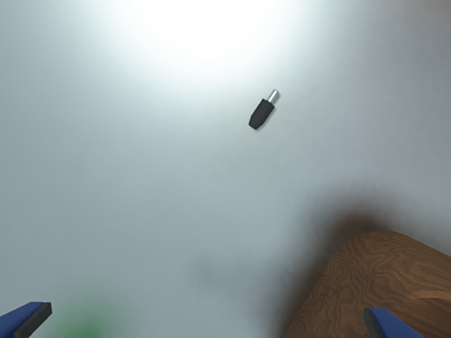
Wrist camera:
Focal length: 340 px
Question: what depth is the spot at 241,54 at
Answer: 26.3 centimetres

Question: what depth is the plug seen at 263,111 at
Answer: 26.0 centimetres

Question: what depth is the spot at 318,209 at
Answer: 28.8 centimetres

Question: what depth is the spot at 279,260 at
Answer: 30.3 centimetres

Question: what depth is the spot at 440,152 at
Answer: 26.5 centimetres

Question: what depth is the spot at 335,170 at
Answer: 27.8 centimetres

